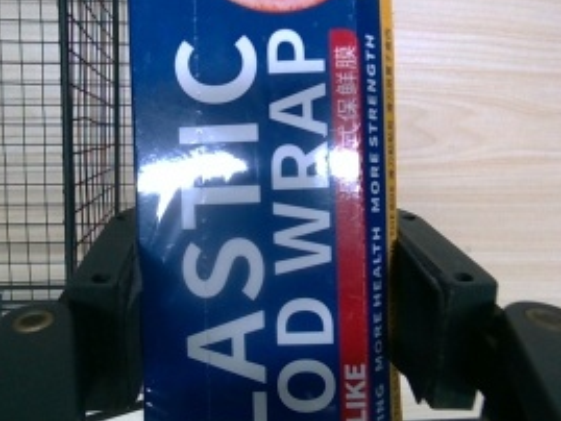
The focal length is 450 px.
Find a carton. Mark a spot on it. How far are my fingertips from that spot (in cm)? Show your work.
Where the fingertips would meet: pixel (257, 240), depth: about 11.4 cm
Carton: pixel (257, 219), depth: about 8.3 cm
Forward = object depth - fingertip depth = 8.3 - 11.4 = -3.1 cm
Right of the fingertips: about -0.3 cm
Down from the fingertips: about -0.6 cm
Distance = sqrt(forward^2 + right^2 + down^2) = sqrt((-3.1)^2 + (-0.3)^2 + (-0.6)^2) = 3.2 cm
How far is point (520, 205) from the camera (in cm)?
36.5
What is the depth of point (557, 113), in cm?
35.5
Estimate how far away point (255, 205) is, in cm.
8.3
